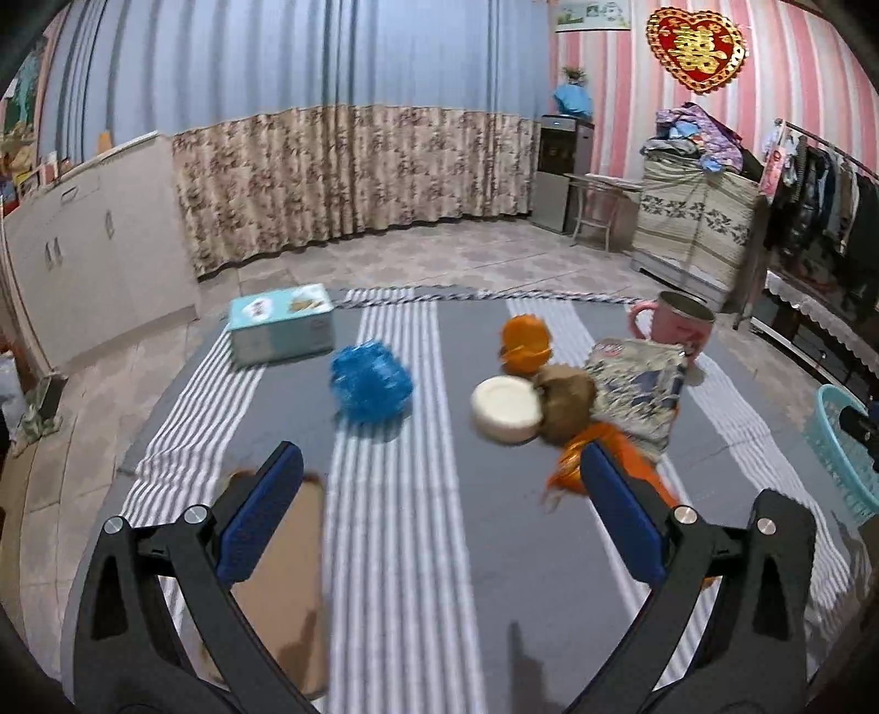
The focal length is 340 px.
Suppose someone rolled the flat brown card at pixel x=281, y=583 directly at the white lid at pixel x=506, y=410. Would it head toward the left or right of the photo?
Right.
Is the strip of image to the left of the silvery printed bag at pixel x=638, y=393 narrower than the strip to its right?
No.
If a hook dragged the teal box at pixel x=281, y=324 horizontally until it reached the nearer side edge of the picture, would it move right or left?
Left.
If every pixel's x is replaced by image width minus x, does the pink metal mug at pixel x=679, y=327 then sit to the left or right of the orange toy at pixel x=525, y=344?
Left.
Using a heat-style depth colormap where near is light and far is dark, would the flat brown card at pixel x=281, y=583 or the white lid at pixel x=506, y=410 be the lighter patch? Answer the white lid at pixel x=506, y=410 or the flat brown card at pixel x=281, y=583.
The flat brown card.
If someone wrongly assumed the pink metal mug at pixel x=679, y=327 and the orange packet at pixel x=634, y=456 were equally far from the camera, would they underestimate or overestimate how big the orange packet at pixel x=634, y=456 is compared with the pink metal mug at pixel x=679, y=327?
Overestimate.
